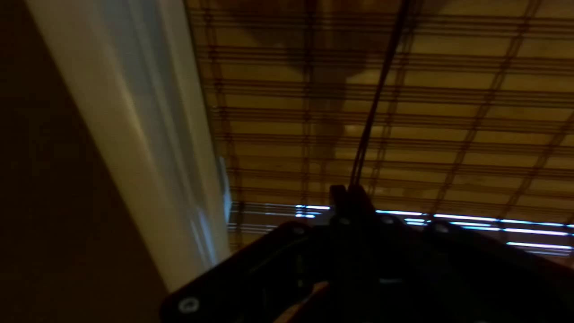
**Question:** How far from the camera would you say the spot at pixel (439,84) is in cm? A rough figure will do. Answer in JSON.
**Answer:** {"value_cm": 18}

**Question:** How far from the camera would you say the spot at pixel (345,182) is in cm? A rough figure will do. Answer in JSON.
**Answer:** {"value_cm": 24}

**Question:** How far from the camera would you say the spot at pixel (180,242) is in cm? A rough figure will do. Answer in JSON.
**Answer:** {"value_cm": 23}

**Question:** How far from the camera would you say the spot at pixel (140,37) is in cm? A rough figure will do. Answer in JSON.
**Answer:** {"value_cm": 15}

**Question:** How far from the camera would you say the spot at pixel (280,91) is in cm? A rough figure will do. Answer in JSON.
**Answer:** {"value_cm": 19}

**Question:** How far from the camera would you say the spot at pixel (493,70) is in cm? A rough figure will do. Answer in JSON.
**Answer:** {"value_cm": 17}

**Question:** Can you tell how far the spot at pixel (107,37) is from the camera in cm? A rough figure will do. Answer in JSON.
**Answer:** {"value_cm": 14}

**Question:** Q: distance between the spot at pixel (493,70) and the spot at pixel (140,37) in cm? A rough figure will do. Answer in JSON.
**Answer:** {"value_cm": 17}

